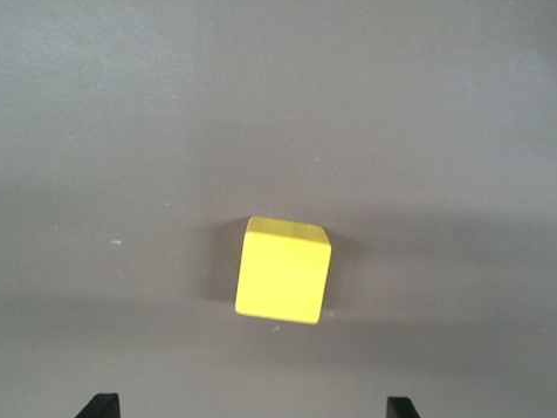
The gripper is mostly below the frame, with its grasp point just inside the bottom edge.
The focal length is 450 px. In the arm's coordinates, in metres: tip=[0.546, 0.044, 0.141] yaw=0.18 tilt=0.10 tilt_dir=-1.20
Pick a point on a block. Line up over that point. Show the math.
Block: at (282, 271)
Where the gripper would land: (263, 309)
Offset right in the image ≈ 0.012 m
Offset up in the image ≈ 0.023 m
Image right, in the arm's axes = (cos(yaw), sin(yaw)) = (cos(0.18), sin(0.18)) = (0.984, 0.179)
Image up, in the arm's axes = (-sin(yaw), cos(yaw)) = (-0.179, 0.984)
Move = offset right × image right + offset up × image up = 0.012 × (0.984, 0.179) + 0.023 × (-0.179, 0.984) = (0.008, 0.025) m
Goal = tip + move = (0.546, 0.044) + (0.008, 0.025) = (0.554, 0.069) m
Distance to move = √(0.008² + 0.025²) = 0.026 m
Lined up before moving (within 0.02 m)? 0.026 ≥ 0.02, so no
